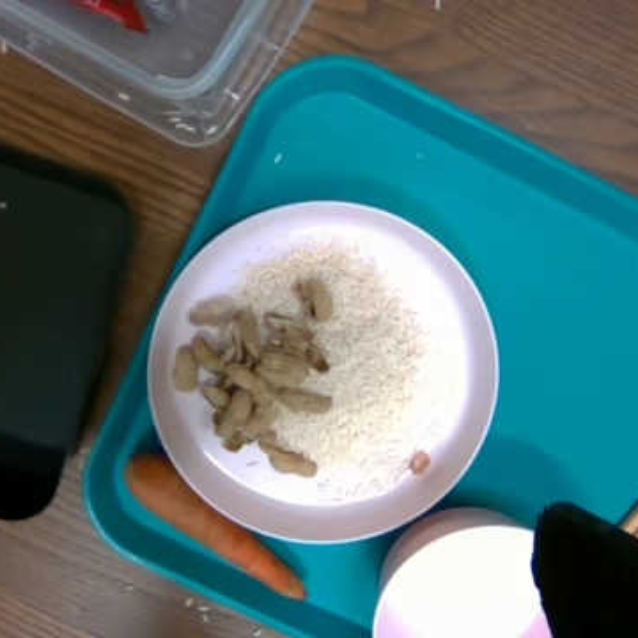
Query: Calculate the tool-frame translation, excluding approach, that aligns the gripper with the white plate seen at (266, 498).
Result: Right: 0.1 inches, then down: 6.5 inches
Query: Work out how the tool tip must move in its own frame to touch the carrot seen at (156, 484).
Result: Left: 2.2 inches, then down: 5.7 inches, then forward: 6.7 inches
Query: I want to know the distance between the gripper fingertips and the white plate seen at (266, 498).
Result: 9.7 inches
